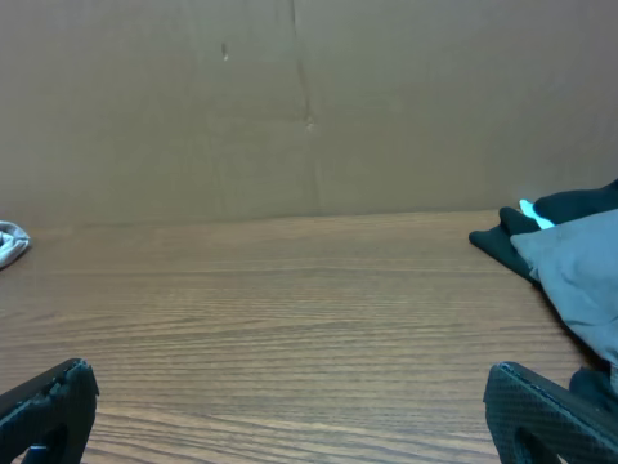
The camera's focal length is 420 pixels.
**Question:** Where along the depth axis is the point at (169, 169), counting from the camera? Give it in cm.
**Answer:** It's about 65.4 centimetres away.

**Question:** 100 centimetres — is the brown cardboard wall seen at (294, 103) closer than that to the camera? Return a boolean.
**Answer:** True

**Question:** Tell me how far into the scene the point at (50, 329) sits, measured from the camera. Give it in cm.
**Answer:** 44.9 centimetres.

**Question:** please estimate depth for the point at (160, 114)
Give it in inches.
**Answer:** It's 24.2 inches away.

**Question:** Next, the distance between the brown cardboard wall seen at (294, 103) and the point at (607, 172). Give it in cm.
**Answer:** Roughly 43.4 centimetres.

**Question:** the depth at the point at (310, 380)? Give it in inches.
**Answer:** Somewhere near 13.6 inches.

